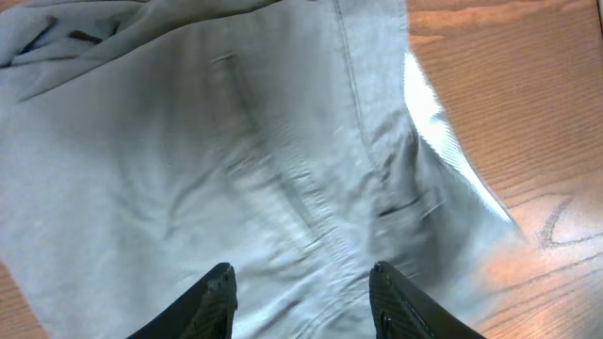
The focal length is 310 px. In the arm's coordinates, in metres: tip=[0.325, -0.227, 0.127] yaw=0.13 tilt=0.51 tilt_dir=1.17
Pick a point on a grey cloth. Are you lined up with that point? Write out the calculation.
Grey cloth: at (227, 133)
Going straight down, the gripper lands at: (251, 212)
Error right in the image ≈ -0.018 m
Error up in the image ≈ 0.058 m
Image right, in the arm's axes = (cos(yaw), sin(yaw)) = (cos(0.13), sin(0.13)) = (0.992, 0.130)
Image up, in the arm's axes = (-sin(yaw), cos(yaw)) = (-0.130, 0.992)
Move = error right × image right + error up × image up = -0.018 × (0.992, 0.130) + 0.058 × (-0.130, 0.992) = (-0.025, 0.055) m
New position = tip + move = (0.325, -0.227) + (-0.025, 0.055) = (0.300, -0.172) m
Distance to move = √((-0.025)² + 0.055²) = 0.060 m
Lined up (within 0.02 m)? 0.060 ≥ 0.02, so no
